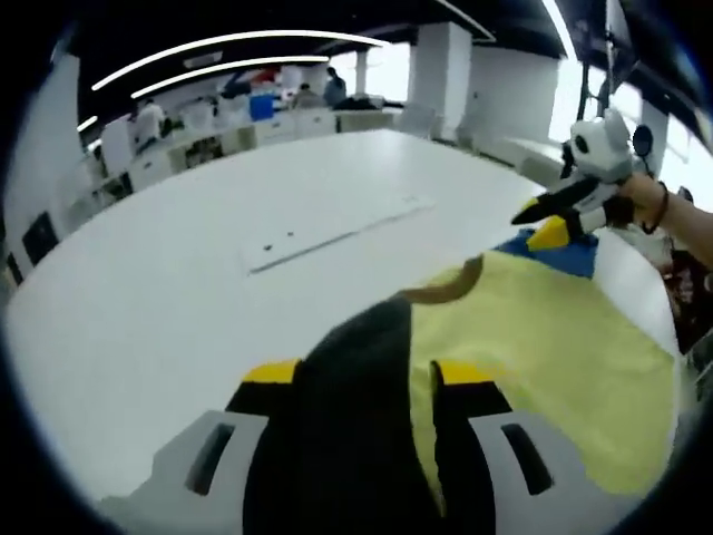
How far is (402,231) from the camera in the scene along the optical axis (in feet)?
0.932

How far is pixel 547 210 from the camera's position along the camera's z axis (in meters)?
0.210

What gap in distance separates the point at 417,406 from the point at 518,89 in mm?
4976

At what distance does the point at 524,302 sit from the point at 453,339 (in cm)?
9.4

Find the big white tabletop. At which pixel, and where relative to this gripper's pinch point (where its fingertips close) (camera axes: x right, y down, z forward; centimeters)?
(167,301), offset (-19.8, -1.0, 5.1)

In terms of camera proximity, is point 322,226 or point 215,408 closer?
point 215,408

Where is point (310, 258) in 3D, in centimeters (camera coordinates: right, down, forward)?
(-5.7, -0.3, 23.8)

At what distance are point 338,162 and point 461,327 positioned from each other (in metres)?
0.451

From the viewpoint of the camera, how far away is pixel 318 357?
0.141m

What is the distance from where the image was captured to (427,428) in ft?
0.359

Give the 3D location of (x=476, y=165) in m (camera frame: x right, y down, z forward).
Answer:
(0.312, -0.270, 0.578)

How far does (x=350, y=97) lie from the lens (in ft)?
7.135

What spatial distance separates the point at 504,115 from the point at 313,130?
3665mm

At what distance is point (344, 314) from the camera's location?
18.4 centimetres

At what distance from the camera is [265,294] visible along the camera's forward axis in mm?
196

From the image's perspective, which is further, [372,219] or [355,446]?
[372,219]

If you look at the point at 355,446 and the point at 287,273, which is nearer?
the point at 355,446

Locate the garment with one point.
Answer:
[558, 334]

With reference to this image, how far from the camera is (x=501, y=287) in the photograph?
200 mm
